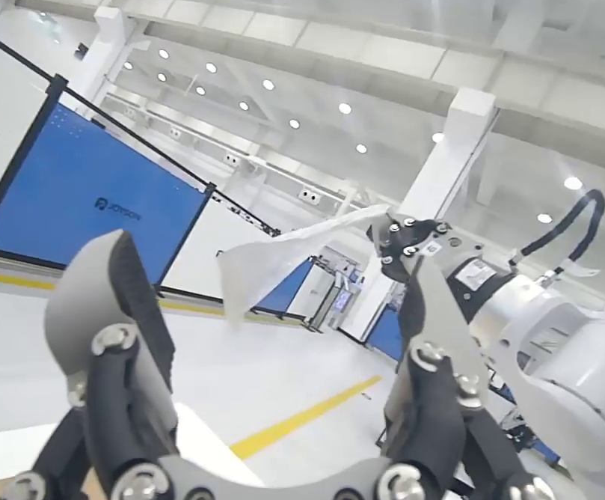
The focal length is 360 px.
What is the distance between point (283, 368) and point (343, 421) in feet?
2.407

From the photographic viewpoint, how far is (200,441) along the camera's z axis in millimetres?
632

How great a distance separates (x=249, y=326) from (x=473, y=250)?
12.982ft

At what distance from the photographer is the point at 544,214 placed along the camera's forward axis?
7.611 m

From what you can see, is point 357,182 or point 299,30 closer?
point 299,30

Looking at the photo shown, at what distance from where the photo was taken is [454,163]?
679.7cm

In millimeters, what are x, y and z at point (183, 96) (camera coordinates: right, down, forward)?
(-2954, -3829, 8694)

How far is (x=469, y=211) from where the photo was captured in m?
8.079

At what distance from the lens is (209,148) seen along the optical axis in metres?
8.322

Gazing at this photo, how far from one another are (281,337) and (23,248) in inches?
122.10

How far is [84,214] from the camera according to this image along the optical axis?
2.248 meters

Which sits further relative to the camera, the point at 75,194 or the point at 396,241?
the point at 75,194

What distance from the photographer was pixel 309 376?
11.921 feet

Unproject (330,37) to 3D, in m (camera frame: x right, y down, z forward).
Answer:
(0.522, -4.040, 6.798)

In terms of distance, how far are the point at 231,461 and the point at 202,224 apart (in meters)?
2.751

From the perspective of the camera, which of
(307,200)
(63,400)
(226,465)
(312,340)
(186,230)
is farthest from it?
(307,200)

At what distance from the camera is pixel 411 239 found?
14.80 inches

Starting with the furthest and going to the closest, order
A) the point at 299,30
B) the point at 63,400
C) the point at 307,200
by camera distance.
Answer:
the point at 307,200, the point at 299,30, the point at 63,400

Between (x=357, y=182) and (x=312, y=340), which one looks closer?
(x=312, y=340)

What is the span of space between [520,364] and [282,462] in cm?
196.9

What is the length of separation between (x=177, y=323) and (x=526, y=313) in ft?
9.724

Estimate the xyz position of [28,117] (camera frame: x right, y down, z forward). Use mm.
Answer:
(-1443, -705, 1742)

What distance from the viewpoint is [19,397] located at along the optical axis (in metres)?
1.241
